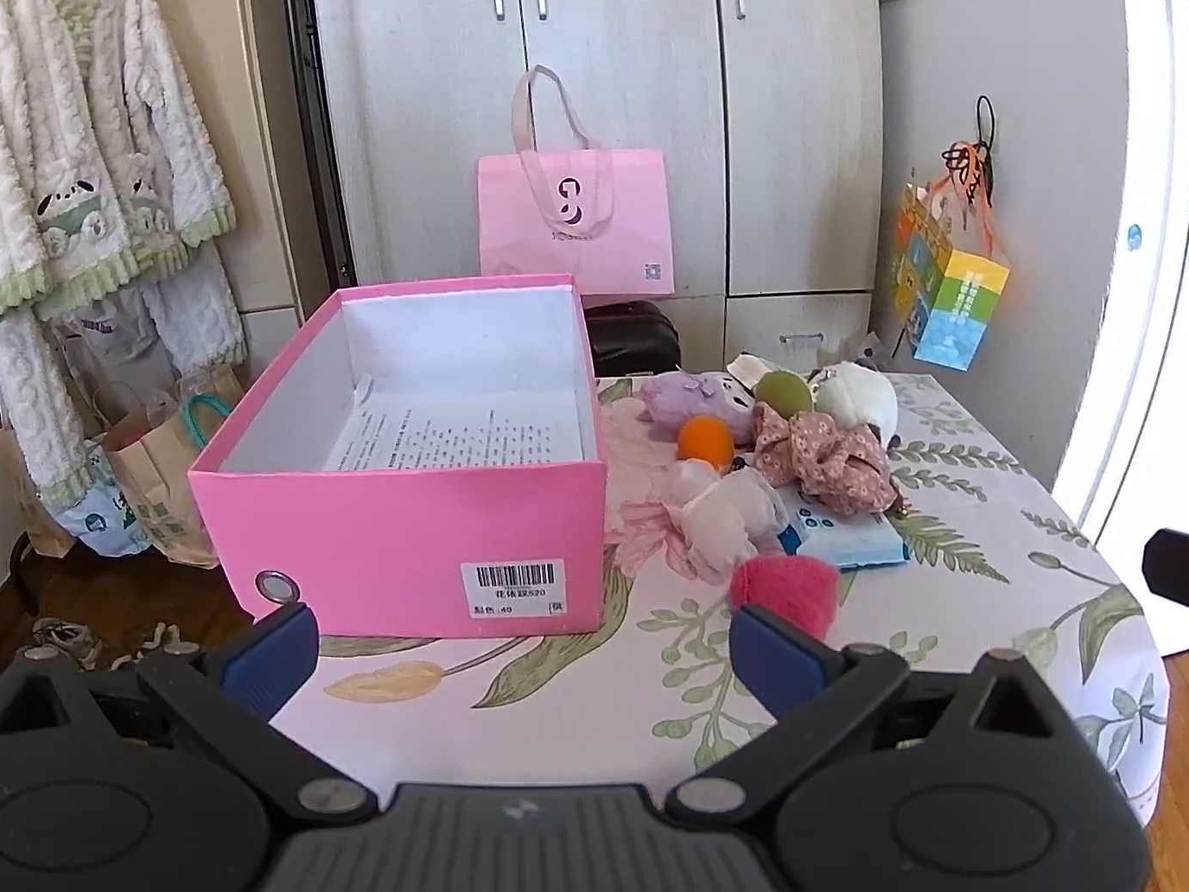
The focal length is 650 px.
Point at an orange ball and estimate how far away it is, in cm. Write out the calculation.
Position in the image: (704, 437)
Edge pixels: (679, 432), (734, 449)
Size in the image = √((734 - 679)² + (449 - 432)²) = 58 px
Real size ≈ 4.0 cm
Depth = focal length × real size / size in the image = 650 × 4.0 / 58 = 44.8 cm
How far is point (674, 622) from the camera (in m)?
0.336
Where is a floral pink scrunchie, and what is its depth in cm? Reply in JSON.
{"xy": [834, 465], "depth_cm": 34.7}
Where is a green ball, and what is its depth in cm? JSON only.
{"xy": [780, 391], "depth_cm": 42.6}
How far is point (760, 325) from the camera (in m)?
1.233
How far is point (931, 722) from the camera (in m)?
0.075
